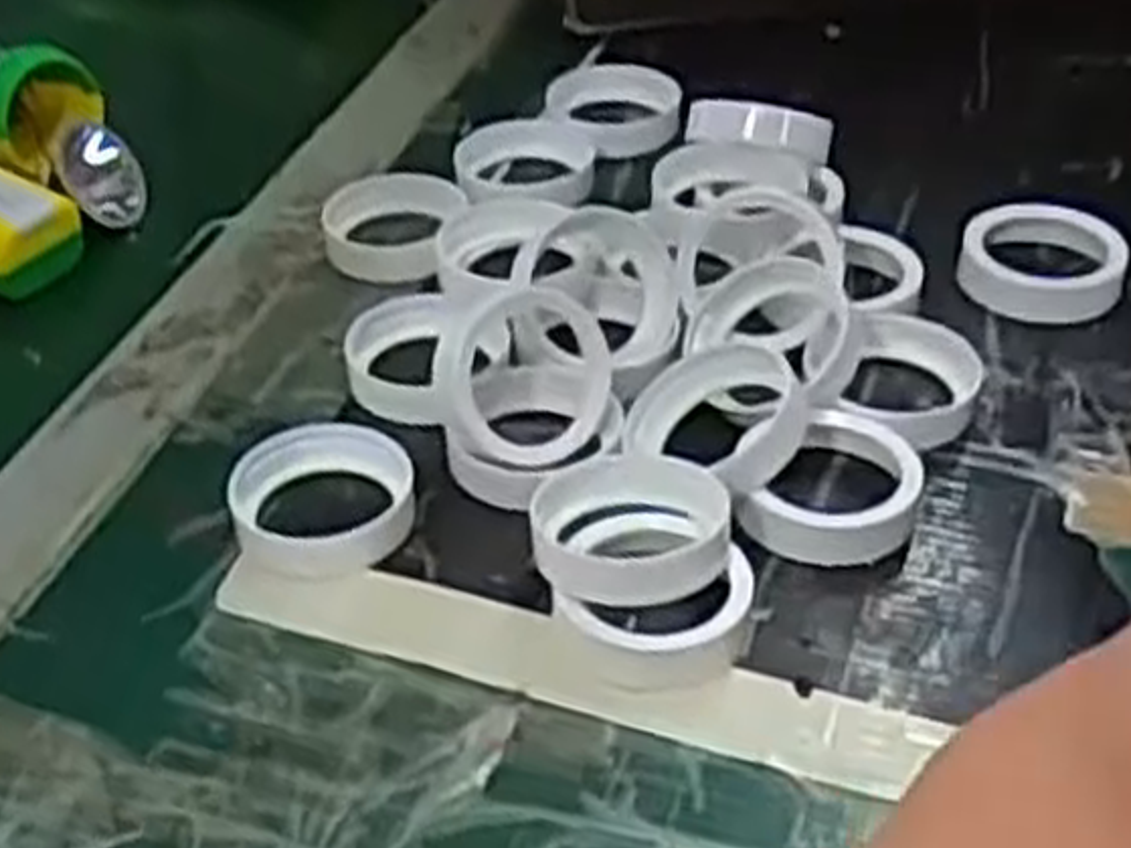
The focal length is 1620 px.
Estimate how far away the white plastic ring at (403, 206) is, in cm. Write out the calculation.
Edge pixels: (322, 207), (467, 207)
Actual size ≈ 5.4 cm
Size in pixels = 467 - 322 = 145 px
Depth = focal length * actual size / size in pixels = 1620 * 5.4 / 145 = 60.3 cm
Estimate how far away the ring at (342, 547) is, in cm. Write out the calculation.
Edge pixels: (226, 499), (416, 499)
Actual size ≈ 5.6 cm
Size in pixels = 416 - 226 = 190 px
Depth = focal length * actual size / size in pixels = 1620 * 5.6 / 190 = 47.7 cm
